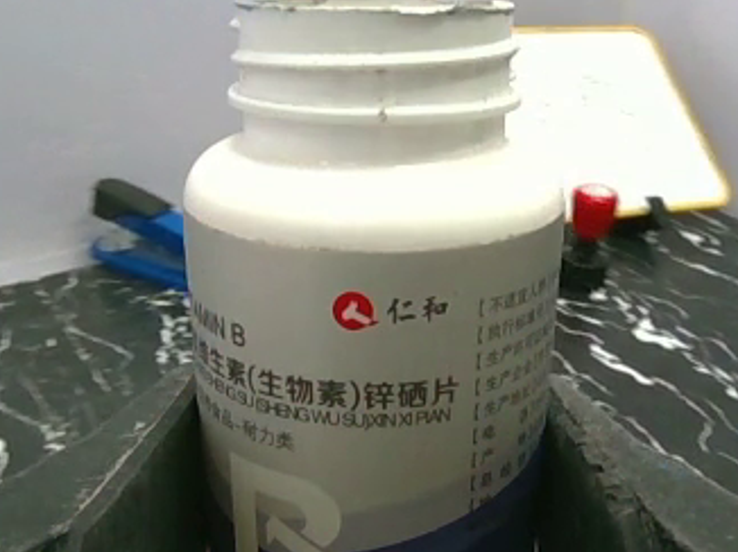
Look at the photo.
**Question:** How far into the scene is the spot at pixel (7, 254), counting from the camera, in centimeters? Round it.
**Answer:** I'd estimate 67 centimeters.

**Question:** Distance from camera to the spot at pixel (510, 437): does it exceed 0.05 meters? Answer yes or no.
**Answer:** Yes.

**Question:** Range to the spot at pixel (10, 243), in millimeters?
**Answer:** Depth: 667 millimeters.

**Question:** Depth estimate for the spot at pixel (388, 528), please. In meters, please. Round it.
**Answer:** About 0.11 meters.

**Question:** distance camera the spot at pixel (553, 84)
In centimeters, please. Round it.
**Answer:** The camera is 81 centimeters from the spot at pixel (553, 84).

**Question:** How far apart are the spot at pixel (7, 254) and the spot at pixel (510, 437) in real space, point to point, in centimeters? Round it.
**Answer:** Close to 63 centimeters.

